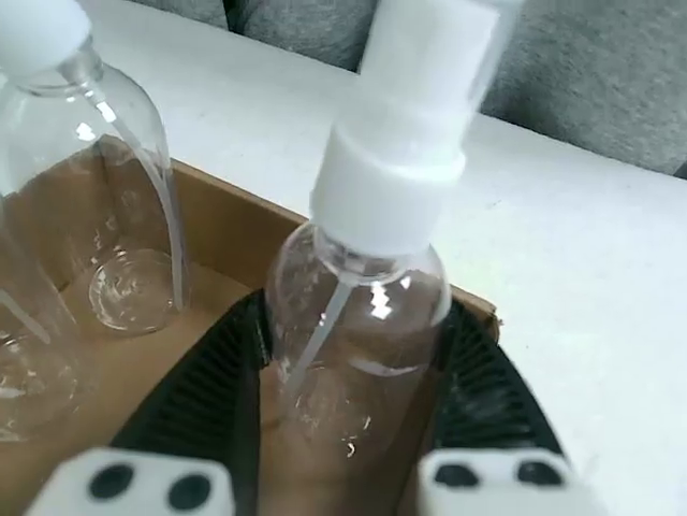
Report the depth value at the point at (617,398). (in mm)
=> 196 millimeters
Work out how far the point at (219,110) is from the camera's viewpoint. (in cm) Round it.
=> 28 centimeters
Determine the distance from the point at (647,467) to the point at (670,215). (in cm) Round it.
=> 15 centimeters
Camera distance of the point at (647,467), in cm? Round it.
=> 18 centimeters
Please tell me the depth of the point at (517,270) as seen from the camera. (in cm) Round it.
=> 23 centimeters
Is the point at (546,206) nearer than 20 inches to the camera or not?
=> yep
